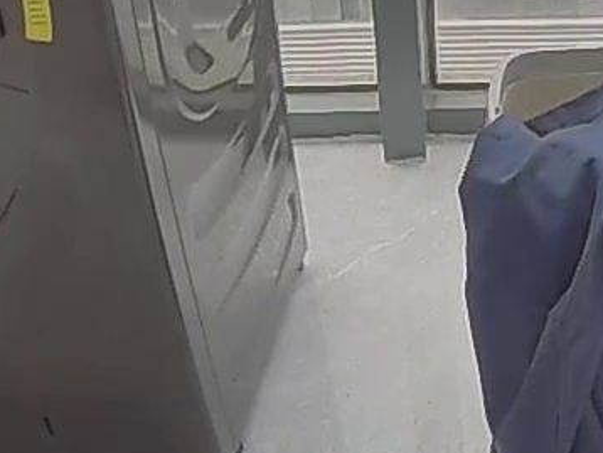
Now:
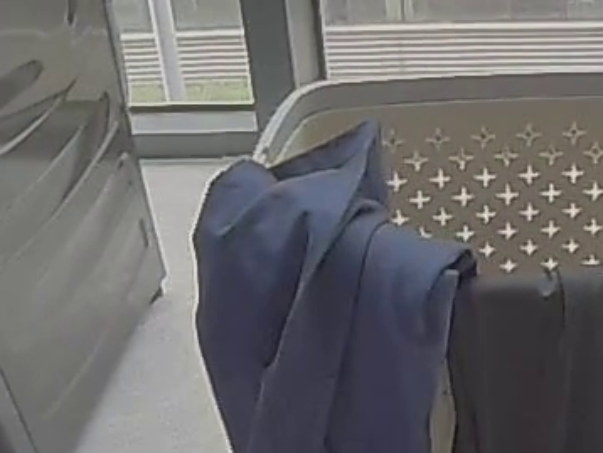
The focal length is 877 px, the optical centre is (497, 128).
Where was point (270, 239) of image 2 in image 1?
[555, 185]
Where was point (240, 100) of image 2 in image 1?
[354, 81]
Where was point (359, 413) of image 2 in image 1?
out of view
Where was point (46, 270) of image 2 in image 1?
[233, 237]
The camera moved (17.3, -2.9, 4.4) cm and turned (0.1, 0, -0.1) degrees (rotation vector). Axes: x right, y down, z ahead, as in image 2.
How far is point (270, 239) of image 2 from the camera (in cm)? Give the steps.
Same point in image 1: (555, 185)
Lens distortion: small
Corrected for the turn = (555, 185) rotated by (-0.1, 0, 0.1) degrees = (555, 187)
Parallax in x = 555 - 270 = 285 px
Pixels from centre = 555 - 497 = 58 px
Depth = (focal length · move right - pixels from centre · move ahead) / parallax = (877 · 17.3 - 58 · 4.4) / 285 = (15172.1 - 255.2) / 285 = 14916.9 / 285 = 52.3 cm
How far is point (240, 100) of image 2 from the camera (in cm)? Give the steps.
Same point in image 1: (354, 81)
Lens distortion: small
Corrected for the turn = (354, 81) rotated by (-0.1, 0, 0.1) degrees = (354, 82)
Parallax in x = 354 - 240 = 114 px
Pixels from centre = 354 - 497 = -143 px
Depth = (focal length · move right - pixels from centre · move ahead) / parallax = (877 · 17.3 - (-143) · 4.4) / 114 = (15172.1 - (-629.2)) / 114 = 15801.3 / 114 = 138.6 cm
